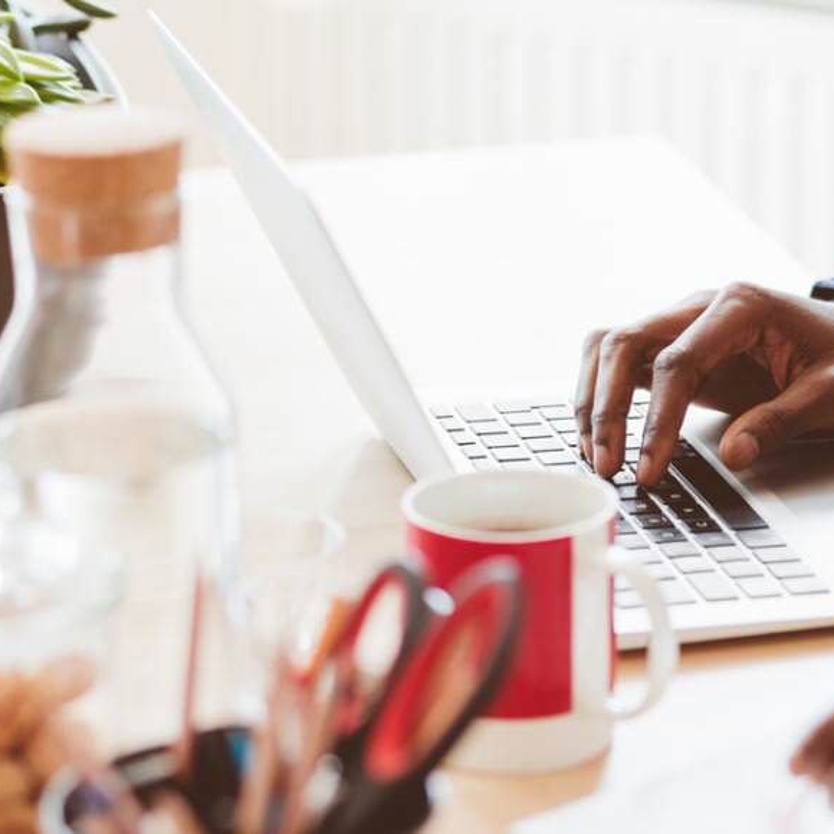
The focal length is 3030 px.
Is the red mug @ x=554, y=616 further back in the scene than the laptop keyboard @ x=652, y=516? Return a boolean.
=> False
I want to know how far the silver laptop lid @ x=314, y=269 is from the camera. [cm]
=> 123.6 cm or so.
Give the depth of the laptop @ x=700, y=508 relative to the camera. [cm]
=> It's 126.6 cm away.
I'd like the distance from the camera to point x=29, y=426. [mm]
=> Roughly 998 mm from the viewpoint.
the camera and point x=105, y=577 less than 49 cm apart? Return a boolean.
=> False
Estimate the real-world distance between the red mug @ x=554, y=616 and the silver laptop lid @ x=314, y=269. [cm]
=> My estimate is 27.0 cm.
